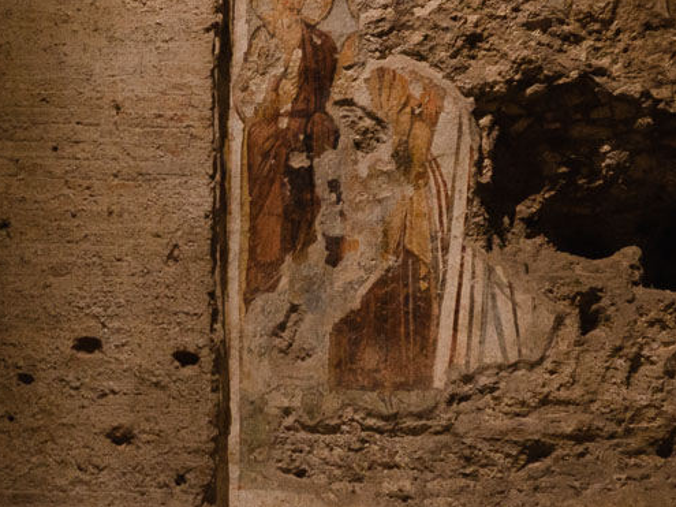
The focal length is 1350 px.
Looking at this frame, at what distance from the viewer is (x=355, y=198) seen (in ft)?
16.5

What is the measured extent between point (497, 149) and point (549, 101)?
26cm

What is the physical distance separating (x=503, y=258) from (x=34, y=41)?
1.91 meters

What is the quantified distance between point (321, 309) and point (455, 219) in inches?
23.6

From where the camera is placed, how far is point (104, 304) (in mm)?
4823

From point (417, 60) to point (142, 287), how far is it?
1.34m

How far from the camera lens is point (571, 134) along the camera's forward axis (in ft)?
17.0

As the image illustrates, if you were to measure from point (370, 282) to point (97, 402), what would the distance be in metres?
1.09

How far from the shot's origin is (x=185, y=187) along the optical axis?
4.86m

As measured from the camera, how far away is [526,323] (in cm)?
504

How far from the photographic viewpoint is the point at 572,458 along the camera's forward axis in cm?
502

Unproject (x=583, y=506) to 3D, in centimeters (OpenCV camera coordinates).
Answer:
(88, 90, 501)

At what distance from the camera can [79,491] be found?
4.78m

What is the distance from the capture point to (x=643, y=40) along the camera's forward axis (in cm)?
511

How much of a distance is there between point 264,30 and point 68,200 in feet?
3.21

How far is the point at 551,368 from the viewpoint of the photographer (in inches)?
198

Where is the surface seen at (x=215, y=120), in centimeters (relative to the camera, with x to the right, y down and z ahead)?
(-45, -49, 493)

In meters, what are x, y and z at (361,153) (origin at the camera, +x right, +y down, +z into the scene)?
(0.09, -0.37, 5.05)
